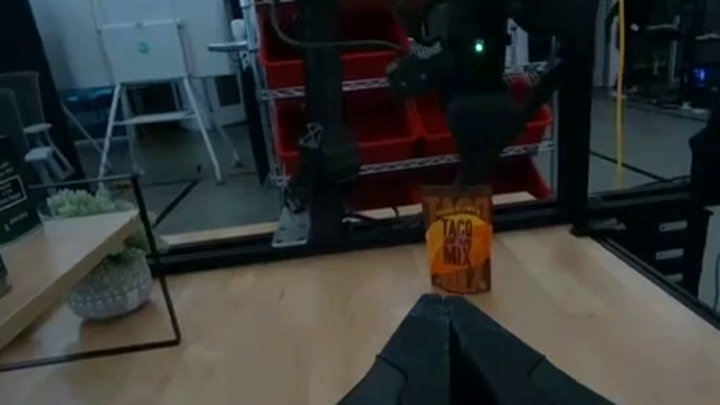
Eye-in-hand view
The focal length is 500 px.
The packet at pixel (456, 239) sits 543 mm from the camera.
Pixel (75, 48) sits 3994 mm from the camera.
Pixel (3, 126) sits 2828 mm from the camera.
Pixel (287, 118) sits 2090 mm from the camera.
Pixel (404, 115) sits 2055 mm from the camera.
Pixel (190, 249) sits 771 mm from the camera.
